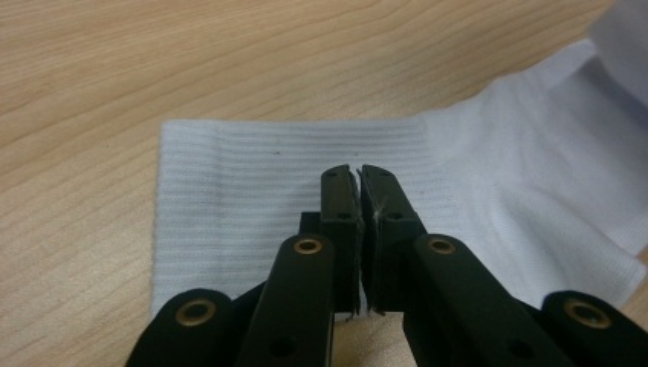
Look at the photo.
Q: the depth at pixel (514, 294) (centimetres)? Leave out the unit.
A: 11
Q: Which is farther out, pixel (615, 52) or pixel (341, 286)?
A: pixel (615, 52)
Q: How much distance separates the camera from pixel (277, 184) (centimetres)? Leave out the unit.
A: 12
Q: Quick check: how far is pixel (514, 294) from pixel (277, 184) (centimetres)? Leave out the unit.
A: 9
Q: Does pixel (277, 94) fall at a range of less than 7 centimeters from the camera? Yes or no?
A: No
